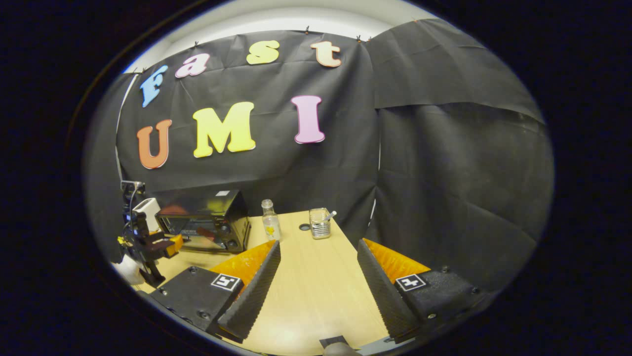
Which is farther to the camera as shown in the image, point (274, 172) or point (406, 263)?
point (274, 172)

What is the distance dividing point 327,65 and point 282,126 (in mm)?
557

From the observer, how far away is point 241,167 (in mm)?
761

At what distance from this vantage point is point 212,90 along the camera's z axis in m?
0.582

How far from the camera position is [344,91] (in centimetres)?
79.7

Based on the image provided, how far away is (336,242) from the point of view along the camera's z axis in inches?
21.94

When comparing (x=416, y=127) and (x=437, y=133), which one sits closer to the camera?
(x=437, y=133)

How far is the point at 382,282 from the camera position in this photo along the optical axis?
0.075 meters

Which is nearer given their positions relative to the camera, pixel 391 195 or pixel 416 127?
pixel 416 127

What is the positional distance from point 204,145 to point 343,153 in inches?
30.86

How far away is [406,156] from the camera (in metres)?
0.714

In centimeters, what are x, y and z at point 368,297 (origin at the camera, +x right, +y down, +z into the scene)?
(13.5, 34.2, 29.0)

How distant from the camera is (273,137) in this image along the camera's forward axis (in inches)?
30.32

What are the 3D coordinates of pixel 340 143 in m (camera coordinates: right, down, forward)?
(0.138, -0.248, 0.873)

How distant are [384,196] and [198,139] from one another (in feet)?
3.740

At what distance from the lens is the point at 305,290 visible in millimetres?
337

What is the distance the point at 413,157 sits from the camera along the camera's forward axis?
0.671m

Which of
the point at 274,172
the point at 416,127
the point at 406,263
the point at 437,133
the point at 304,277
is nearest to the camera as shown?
the point at 406,263

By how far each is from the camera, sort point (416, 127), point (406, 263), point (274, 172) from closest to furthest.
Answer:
point (406, 263) → point (416, 127) → point (274, 172)

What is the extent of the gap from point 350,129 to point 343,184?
1.223 feet

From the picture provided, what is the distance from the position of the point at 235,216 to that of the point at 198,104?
27.72 inches

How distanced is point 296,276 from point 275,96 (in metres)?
0.914

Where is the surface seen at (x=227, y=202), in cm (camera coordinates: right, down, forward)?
(-31.6, 8.4, 49.3)
